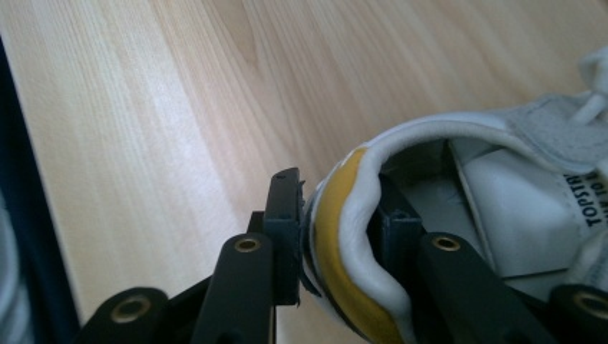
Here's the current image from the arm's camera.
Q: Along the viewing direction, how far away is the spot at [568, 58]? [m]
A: Roughly 0.157 metres.
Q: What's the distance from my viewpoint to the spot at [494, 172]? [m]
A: 0.094 metres.
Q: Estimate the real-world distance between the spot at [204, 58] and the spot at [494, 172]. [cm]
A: That's roughly 14.5 centimetres.
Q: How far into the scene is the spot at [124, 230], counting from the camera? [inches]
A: Somewhere near 5.9 inches.
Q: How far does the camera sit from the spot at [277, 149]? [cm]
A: Depth: 15.4 centimetres.
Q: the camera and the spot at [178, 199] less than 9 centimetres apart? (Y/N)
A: N
